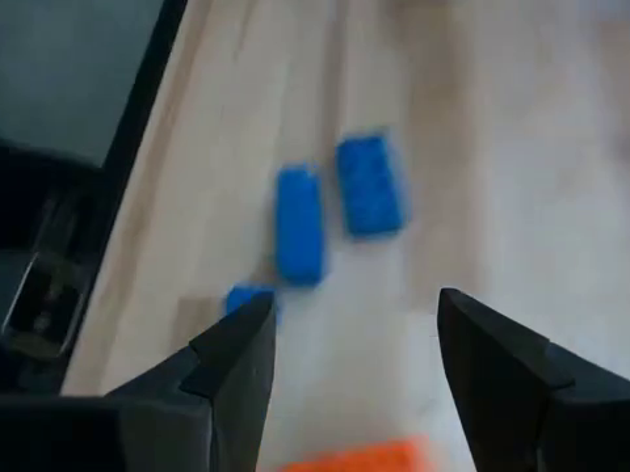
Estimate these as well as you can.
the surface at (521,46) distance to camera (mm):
313
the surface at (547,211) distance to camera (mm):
253
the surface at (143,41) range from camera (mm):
351
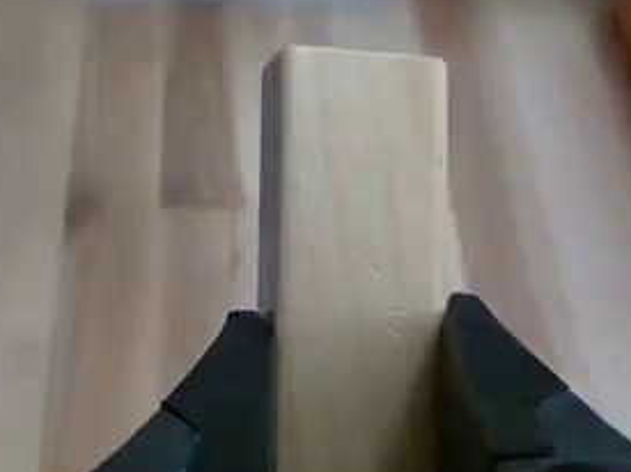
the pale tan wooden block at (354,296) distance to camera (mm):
103
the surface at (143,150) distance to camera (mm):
348
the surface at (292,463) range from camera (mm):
97
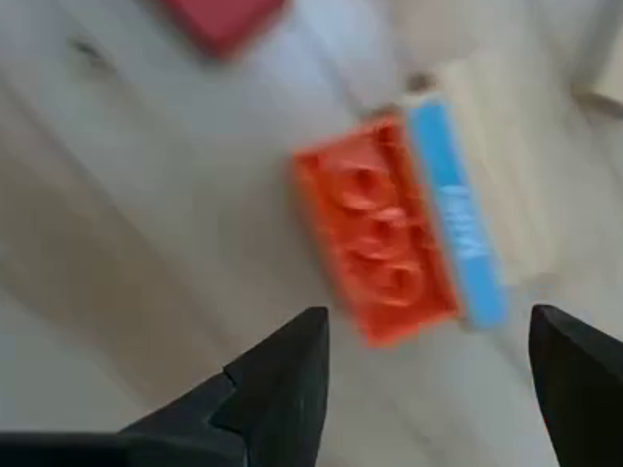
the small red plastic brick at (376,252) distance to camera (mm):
152
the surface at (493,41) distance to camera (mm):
165
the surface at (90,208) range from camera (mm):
164
